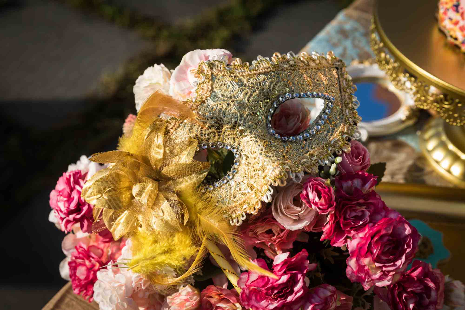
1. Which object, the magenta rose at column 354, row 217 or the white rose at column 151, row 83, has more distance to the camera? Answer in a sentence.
I'd go with the white rose.
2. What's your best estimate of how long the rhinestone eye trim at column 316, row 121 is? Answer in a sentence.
My estimate is 60 millimetres.
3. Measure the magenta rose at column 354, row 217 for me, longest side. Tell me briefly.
around 55 millimetres
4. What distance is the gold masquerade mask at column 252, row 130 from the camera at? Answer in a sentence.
The camera is 456 millimetres from the gold masquerade mask at column 252, row 130.
